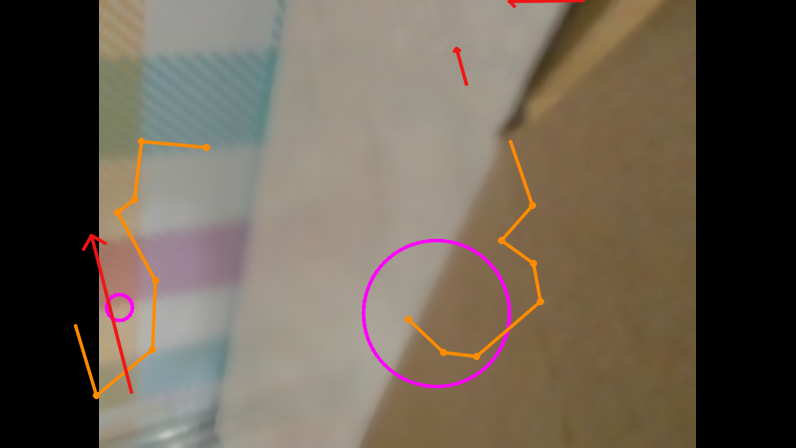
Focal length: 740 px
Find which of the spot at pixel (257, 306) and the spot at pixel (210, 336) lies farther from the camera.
The spot at pixel (210, 336) lies farther out.
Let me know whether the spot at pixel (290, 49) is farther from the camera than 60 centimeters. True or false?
False
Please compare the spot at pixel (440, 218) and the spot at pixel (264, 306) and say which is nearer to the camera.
Looks like the spot at pixel (440, 218).
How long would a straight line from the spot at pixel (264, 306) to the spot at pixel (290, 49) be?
About 22.5 centimeters, straight-line.
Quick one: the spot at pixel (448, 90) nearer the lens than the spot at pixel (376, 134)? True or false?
True
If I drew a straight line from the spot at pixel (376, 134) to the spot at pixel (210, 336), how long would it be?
Straight line: 43.2 centimeters.
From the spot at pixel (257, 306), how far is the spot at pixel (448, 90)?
Close to 34.4 centimeters.
